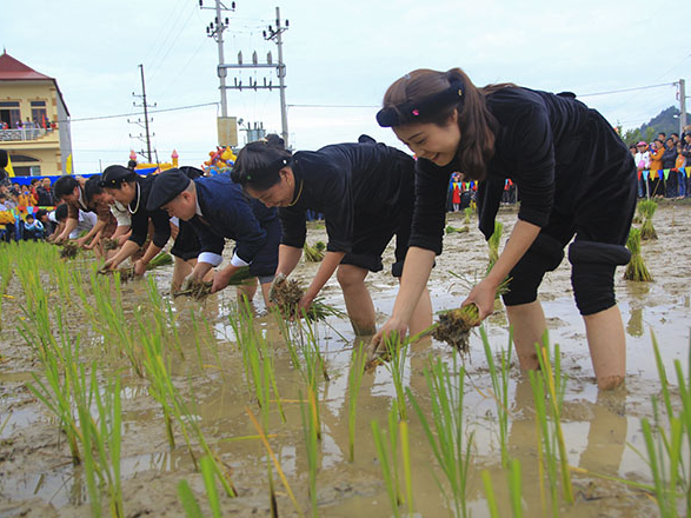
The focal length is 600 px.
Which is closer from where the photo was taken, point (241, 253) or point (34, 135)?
point (241, 253)

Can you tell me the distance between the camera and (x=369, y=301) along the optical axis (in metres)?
3.10

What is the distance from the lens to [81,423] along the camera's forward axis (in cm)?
122

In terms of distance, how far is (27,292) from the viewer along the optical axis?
4087 mm

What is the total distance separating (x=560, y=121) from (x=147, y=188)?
146 inches

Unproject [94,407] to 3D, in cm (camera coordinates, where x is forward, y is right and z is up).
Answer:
(216, -89, -53)

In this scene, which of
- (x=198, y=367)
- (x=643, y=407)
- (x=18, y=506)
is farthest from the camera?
(x=198, y=367)

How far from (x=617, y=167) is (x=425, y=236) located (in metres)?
0.67

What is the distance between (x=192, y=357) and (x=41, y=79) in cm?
3772

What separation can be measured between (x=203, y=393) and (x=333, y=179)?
1.02 m

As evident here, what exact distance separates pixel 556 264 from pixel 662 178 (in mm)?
11952

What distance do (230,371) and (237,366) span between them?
2.7 inches

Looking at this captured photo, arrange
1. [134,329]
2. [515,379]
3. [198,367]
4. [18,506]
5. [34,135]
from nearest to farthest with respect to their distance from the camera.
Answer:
[18,506] < [515,379] < [198,367] < [134,329] < [34,135]

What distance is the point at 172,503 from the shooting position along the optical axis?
1433 millimetres

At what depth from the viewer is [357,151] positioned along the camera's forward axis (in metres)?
2.84

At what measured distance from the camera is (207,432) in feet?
6.11

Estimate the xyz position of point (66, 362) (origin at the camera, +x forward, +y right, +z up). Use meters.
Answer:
(1.80, -0.83, -0.31)

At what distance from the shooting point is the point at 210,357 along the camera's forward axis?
9.47 feet

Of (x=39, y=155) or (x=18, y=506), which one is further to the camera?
(x=39, y=155)

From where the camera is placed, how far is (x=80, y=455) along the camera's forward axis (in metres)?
1.74

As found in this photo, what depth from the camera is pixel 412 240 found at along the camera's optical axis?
2.06 m

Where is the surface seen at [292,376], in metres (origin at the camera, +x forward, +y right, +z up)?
(2.46, -0.22, -0.48)
